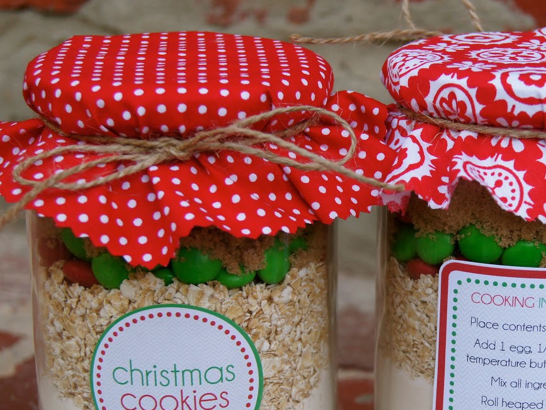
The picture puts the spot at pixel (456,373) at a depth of 0.511 m.
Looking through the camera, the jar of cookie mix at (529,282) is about 0.496 m away.
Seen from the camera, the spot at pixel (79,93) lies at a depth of 0.469 m.
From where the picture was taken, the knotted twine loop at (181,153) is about 0.469 m away.
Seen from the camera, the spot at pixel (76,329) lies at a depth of 0.498 m.
